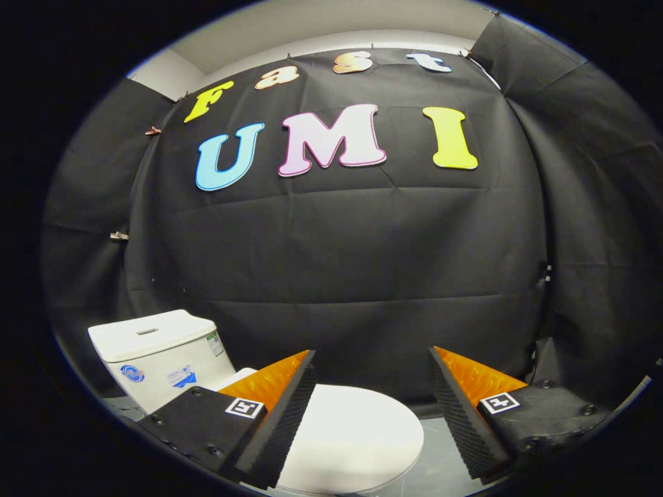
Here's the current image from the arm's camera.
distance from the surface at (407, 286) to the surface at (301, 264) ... 31.1 centimetres.
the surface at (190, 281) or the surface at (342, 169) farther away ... The surface at (190, 281).
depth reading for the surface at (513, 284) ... 51.6 centimetres.
